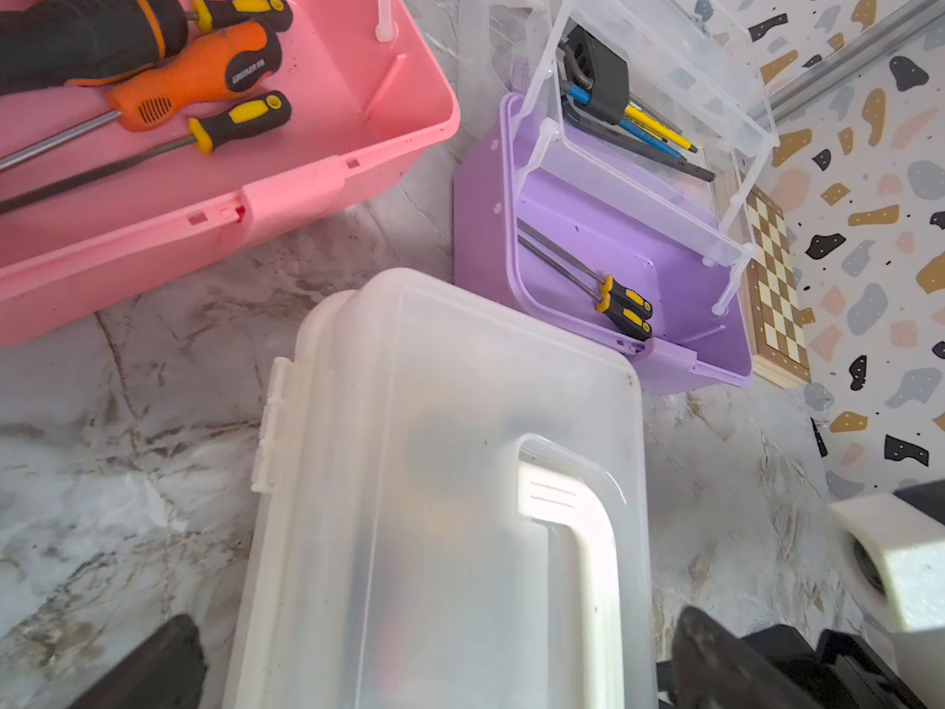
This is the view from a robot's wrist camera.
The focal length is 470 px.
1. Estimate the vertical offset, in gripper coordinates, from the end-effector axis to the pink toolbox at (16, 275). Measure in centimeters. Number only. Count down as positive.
-4.6
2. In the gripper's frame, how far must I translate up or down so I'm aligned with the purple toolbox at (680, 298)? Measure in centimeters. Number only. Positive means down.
5.8
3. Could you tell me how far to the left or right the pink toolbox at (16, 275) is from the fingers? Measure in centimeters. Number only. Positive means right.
-13.5
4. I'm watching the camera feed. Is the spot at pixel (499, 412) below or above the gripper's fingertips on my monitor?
above
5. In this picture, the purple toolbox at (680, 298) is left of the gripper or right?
right
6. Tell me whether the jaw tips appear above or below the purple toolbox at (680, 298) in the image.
below
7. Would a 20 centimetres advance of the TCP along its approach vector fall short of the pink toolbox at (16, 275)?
no
